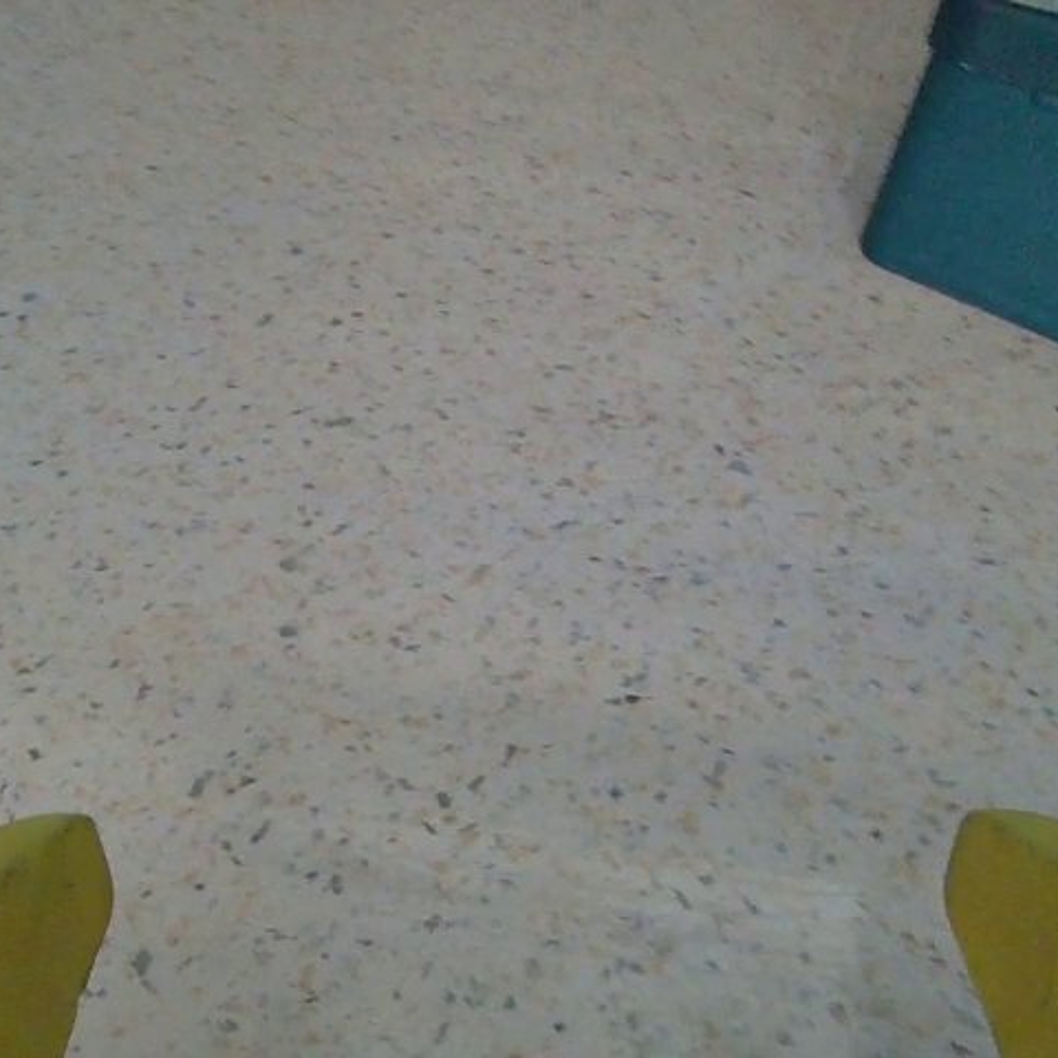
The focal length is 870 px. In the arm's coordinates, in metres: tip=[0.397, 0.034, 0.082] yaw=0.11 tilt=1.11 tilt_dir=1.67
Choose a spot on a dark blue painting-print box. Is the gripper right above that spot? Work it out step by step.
Dark blue painting-print box: pixel (1045, 197)
Going straight down, the gripper lands at: (516, 980)
Gap right in the image ≈ 0.136 m
Gap up in the image ≈ 0.173 m
Image right, in the arm's axes = (cos(yaw), sin(yaw)) = (cos(0.11), sin(0.11)) = (0.994, 0.110)
Image up, in the arm's axes = (-sin(yaw), cos(yaw)) = (-0.110, 0.994)
Move = gap right · image right + gap up · image up = 0.136 · (0.994, 0.110) + 0.173 · (-0.110, 0.994) = (0.116, 0.187) m
New position = tip + move = (0.397, 0.034) + (0.116, 0.187) = (0.513, 0.221) m
Length of the move = √(0.116² + 0.187²) = 0.220 m
Lined up (within 0.02 m)? 0.220 ≥ 0.02, so no
